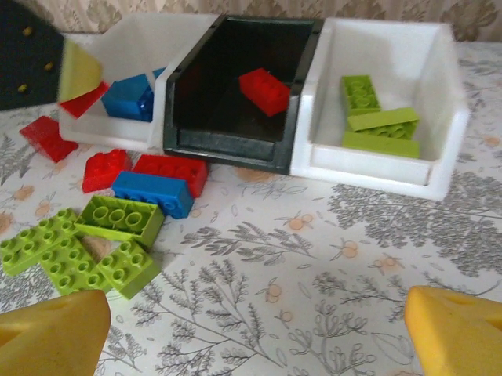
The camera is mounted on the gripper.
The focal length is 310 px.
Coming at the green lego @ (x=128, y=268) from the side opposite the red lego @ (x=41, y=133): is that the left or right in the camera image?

right

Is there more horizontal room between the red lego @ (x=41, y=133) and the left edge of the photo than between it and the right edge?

no

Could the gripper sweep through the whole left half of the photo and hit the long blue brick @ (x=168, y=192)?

yes

